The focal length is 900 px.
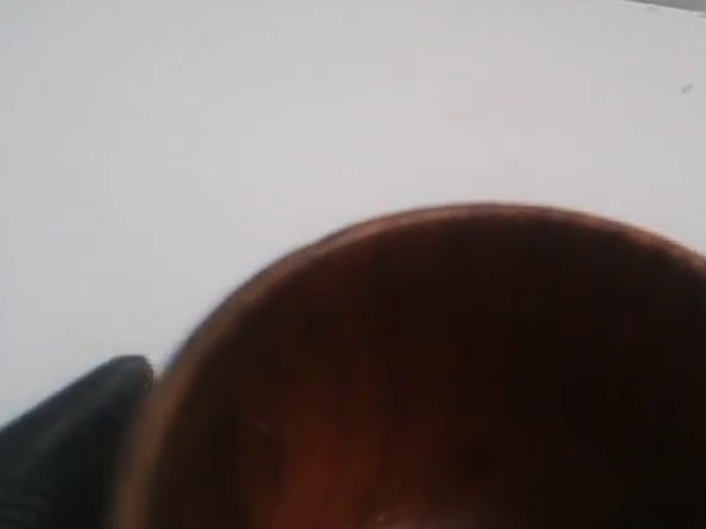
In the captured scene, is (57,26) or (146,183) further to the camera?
(57,26)

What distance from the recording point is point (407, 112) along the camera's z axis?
244 mm

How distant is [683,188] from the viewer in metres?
0.224

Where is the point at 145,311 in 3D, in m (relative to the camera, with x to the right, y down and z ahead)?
(-0.042, 0.009, 0.189)

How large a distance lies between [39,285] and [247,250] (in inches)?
1.66

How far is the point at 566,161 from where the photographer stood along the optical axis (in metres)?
0.231

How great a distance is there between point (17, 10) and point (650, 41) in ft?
0.636

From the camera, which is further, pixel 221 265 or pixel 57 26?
pixel 57 26

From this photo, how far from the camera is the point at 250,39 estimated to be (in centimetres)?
26.9

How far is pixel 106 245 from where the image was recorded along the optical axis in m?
0.202

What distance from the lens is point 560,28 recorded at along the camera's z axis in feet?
0.931

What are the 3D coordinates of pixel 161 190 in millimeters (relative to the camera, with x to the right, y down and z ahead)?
(-45, -17, 216)

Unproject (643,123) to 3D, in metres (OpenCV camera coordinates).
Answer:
(0.082, -0.040, 0.246)

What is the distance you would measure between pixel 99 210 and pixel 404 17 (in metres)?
0.123

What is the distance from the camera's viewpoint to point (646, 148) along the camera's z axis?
0.775 ft

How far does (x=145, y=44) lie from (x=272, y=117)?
0.051 metres

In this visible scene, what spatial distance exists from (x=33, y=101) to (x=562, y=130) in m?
0.139

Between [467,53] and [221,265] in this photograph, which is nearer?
[221,265]

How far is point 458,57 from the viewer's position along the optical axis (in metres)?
0.267

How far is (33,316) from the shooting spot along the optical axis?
18.7 cm

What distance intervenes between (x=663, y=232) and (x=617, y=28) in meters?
0.101
